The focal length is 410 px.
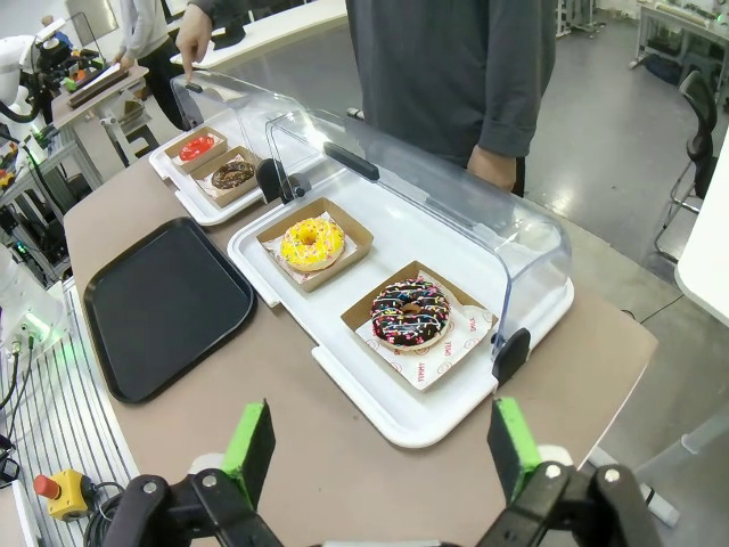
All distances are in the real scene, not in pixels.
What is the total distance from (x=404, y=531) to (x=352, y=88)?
9.468 feet

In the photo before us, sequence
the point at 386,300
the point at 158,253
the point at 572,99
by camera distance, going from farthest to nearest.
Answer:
1. the point at 572,99
2. the point at 158,253
3. the point at 386,300

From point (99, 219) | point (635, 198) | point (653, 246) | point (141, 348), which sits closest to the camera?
point (141, 348)

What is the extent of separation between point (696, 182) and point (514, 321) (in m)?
1.46

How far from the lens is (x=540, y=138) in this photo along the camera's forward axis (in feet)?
7.01

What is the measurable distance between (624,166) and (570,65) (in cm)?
150.8

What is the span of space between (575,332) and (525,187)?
63.28 inches

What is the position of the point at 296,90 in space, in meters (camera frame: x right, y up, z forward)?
(-0.516, 1.440, 2.852)

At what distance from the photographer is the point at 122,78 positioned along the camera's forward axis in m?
1.79

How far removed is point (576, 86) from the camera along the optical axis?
253.7 centimetres

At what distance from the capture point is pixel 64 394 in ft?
2.27

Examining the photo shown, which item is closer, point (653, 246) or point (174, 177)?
point (174, 177)

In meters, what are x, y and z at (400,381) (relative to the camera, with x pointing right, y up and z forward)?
(0.040, -0.113, 0.458)

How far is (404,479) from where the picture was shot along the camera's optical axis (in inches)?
15.35

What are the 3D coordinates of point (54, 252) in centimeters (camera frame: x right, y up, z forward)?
(-200.4, 18.9, 211.8)

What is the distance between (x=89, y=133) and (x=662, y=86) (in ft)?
17.13

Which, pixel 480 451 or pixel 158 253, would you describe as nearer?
pixel 480 451

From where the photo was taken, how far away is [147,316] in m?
0.60

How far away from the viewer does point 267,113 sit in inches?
22.38

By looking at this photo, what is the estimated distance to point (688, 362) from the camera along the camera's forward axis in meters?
1.15

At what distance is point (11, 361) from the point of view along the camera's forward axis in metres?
0.70

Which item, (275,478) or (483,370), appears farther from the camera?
(483,370)

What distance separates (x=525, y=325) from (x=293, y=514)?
321 millimetres
